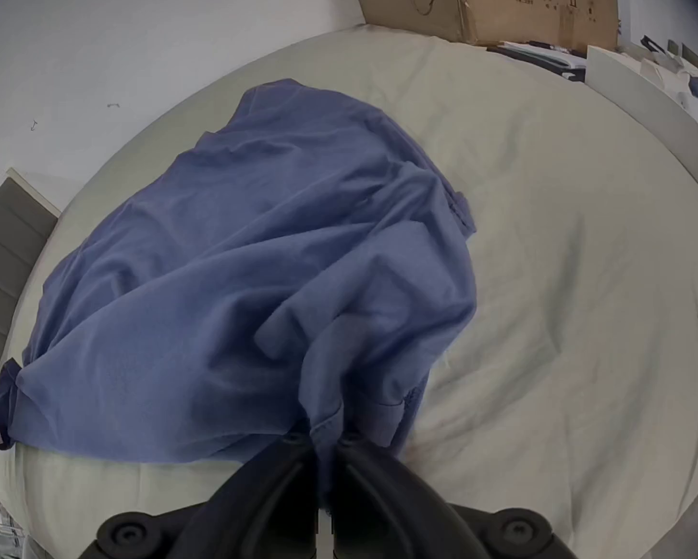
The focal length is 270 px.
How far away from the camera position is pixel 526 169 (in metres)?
0.157

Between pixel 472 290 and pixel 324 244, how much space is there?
0.262 feet

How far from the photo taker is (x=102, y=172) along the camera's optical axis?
0.622 metres

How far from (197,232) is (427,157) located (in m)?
0.184

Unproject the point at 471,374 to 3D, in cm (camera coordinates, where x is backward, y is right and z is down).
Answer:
(-10.5, 5.3, 3.9)

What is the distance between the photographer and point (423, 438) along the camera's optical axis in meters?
0.098

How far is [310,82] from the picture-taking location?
335 millimetres

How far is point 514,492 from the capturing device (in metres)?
0.074

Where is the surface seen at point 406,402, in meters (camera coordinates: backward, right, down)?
(-0.108, 0.026, 0.052)

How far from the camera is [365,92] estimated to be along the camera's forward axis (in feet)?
0.868

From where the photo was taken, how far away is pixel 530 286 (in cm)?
11.7

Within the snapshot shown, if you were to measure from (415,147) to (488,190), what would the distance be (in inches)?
2.41

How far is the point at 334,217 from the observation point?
169 mm

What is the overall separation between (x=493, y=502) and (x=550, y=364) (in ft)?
0.206

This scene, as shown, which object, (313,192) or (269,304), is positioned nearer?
(269,304)

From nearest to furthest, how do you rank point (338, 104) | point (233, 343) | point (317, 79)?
point (233, 343) < point (338, 104) < point (317, 79)

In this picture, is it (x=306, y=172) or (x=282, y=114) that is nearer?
(x=306, y=172)

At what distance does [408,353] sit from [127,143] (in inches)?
47.49

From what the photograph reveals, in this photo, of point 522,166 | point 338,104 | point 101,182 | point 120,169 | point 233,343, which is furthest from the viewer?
point 101,182

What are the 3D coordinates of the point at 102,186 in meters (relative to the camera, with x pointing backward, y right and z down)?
(-0.487, -0.624, -0.264)

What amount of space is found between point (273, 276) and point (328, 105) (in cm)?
19.2

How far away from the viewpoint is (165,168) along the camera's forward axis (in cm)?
32.0

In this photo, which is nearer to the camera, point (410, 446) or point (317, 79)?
point (410, 446)
